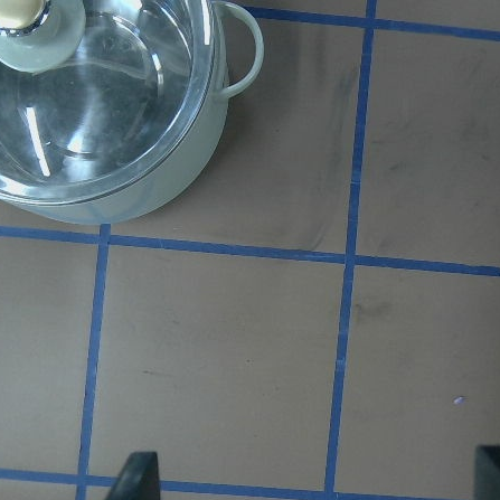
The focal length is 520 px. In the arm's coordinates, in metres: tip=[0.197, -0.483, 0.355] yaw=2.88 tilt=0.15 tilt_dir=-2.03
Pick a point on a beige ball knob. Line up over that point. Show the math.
Beige ball knob: pixel (7, 19)
Going straight down, the gripper lands at: (278, 345)
Gap right in the picture ≈ -0.169 m
Gap up in the picture ≈ 0.220 m
Picture right, in the arm's axes = (cos(yaw), sin(yaw)) = (cos(2.88), sin(2.88)) = (-0.966, 0.259)
Picture up, in the arm's axes = (-sin(yaw), cos(yaw)) = (-0.259, -0.966)
Move = gap right × picture right + gap up × picture up = -0.169 × (-0.966, 0.259) + 0.220 × (-0.259, -0.966) = (0.106, -0.256) m
Goal = tip + move = (0.197, -0.483) + (0.106, -0.256) = (0.303, -0.739) m
Length of the move = √(0.106² + (-0.256)²) = 0.277 m
Lined up before the move (within 0.02 m)? 0.277 ≥ 0.02, so no
